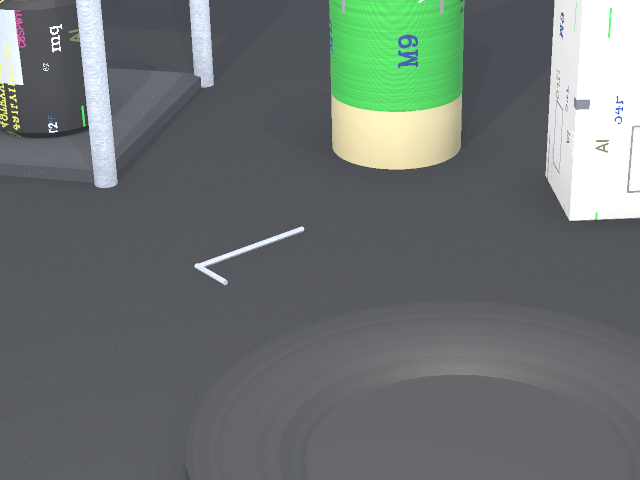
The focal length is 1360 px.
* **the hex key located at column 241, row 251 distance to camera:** 78 cm
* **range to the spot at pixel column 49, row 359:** 68 cm
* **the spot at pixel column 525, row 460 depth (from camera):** 58 cm
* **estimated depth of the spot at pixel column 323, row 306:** 72 cm
